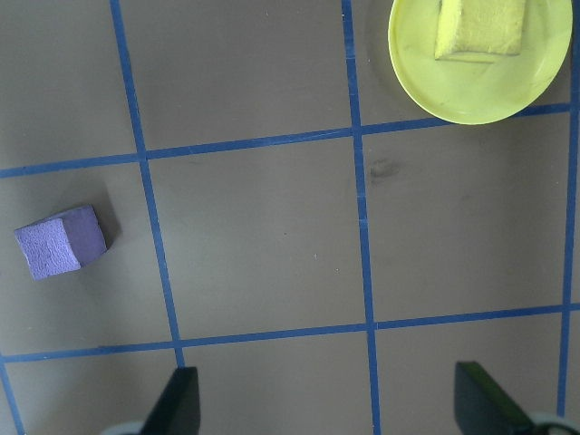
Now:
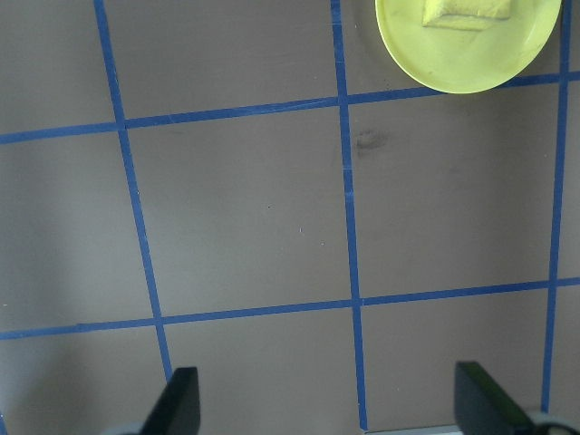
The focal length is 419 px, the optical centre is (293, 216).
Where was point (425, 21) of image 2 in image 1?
[437, 54]
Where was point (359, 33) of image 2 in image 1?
[372, 67]
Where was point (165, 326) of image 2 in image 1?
[183, 349]
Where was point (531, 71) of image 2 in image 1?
[543, 100]
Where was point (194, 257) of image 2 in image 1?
[212, 282]
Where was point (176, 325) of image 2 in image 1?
[194, 348]
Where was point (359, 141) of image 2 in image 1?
[372, 170]
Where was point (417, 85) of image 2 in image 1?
[429, 116]
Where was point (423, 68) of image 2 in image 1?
[436, 99]
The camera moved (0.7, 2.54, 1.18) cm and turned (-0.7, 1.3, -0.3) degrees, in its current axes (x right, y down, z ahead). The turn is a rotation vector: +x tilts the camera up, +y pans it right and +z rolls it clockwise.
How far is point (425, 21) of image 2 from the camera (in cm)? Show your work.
In image 1: (437, 54)
Lens distortion: small
With the camera's turn undone = (437, 54) rotated by (0.7, -1.3, 0.3) degrees = (428, 50)
Parallax in y = 50 - 21 = 29 px
Pixels from centre = 50 - 216 = -166 px
Depth = (focal length · move down - pixels from centre · move ahead) / parallax = (419 · 2.54 - (-166) · 1.18) / 29 = (1064.26 - (-195.88)) / 29 = 1260.14 / 29 = 43.5 cm
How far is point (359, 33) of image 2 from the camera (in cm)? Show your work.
In image 1: (372, 67)
Lens distortion: small
With the camera's turn undone = (372, 67) rotated by (0.7, -1.3, 0.3) degrees = (363, 62)
Parallax in y = 62 - 33 = 29 px
Pixels from centre = 62 - 216 = -154 px
Depth = (focal length · move down - pixels from centre · move ahead) / parallax = (419 · 2.54 - (-154) · 1.18) / 29 = (1064.26 - (-181.72)) / 29 = 1245.98 / 29 = 43.0 cm
